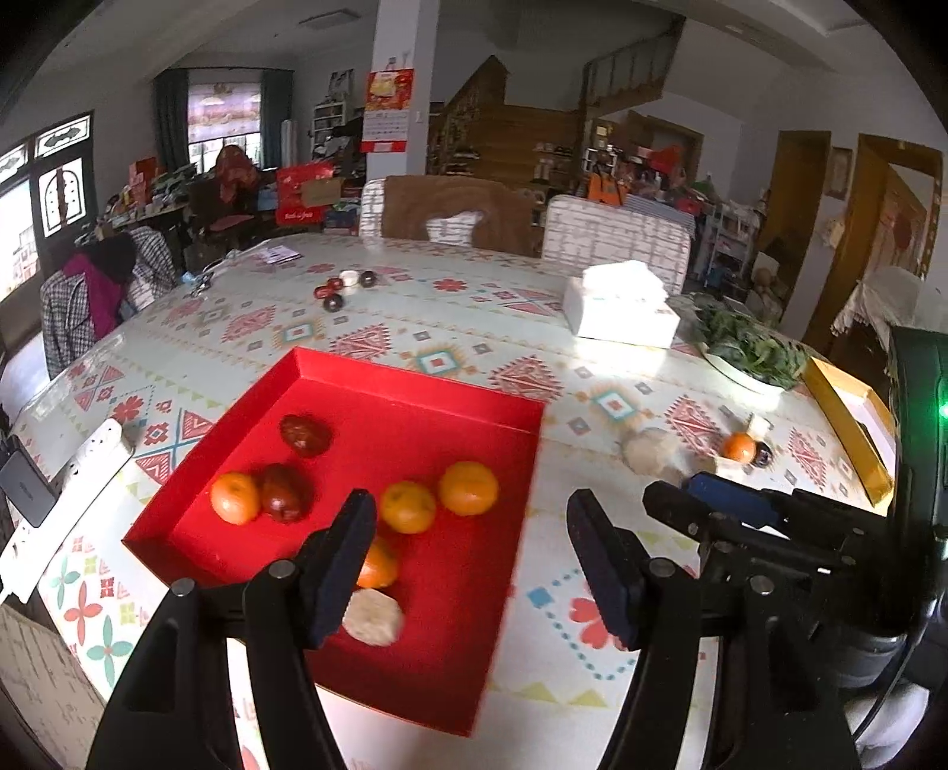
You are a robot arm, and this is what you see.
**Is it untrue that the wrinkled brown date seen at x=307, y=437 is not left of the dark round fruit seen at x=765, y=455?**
Yes

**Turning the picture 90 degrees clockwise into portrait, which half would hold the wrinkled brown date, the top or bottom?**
Top

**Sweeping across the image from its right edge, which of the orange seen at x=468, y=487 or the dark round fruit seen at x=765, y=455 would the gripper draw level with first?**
The dark round fruit

